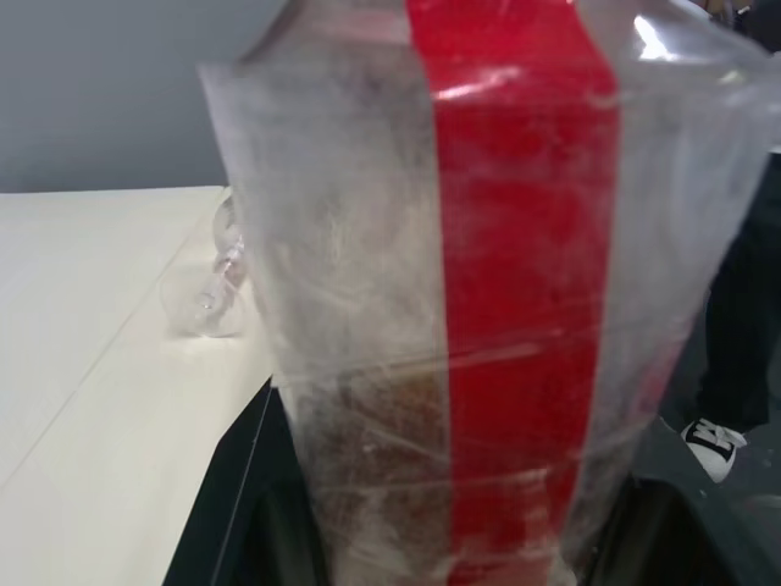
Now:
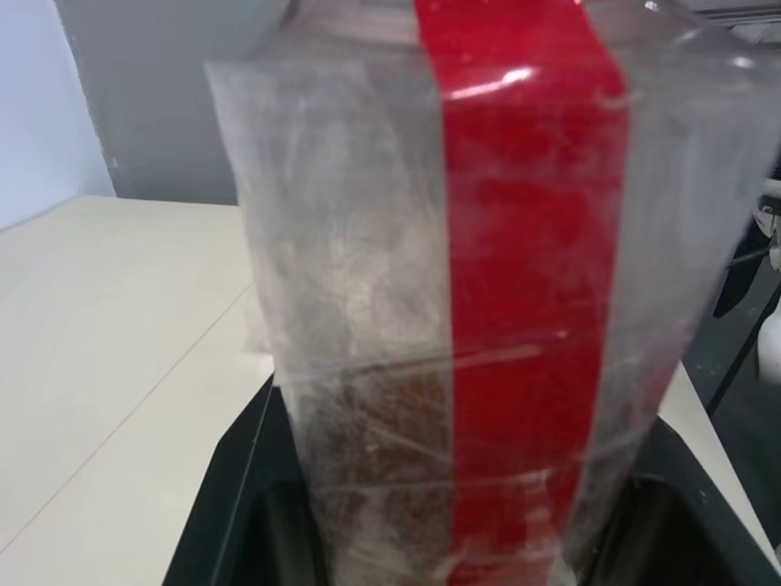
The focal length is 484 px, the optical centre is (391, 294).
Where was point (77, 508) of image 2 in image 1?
[6, 531]
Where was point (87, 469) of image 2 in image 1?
[10, 490]
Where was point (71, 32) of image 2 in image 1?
out of view
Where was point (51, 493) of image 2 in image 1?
out of view
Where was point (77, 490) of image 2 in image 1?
[3, 513]
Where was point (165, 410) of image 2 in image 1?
[88, 416]
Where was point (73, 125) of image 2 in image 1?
out of view
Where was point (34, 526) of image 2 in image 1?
out of view
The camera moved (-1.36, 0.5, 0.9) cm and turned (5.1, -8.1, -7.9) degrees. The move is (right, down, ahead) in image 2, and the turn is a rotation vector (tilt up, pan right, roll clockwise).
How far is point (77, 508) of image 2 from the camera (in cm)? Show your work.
Match in image 1: (6, 531)
Lens distortion: too large to triangulate
Estimated depth ≈ 27.2 cm
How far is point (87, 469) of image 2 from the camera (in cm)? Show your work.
Match in image 1: (10, 490)
Lens distortion: too large to triangulate
Estimated depth ≈ 29.4 cm
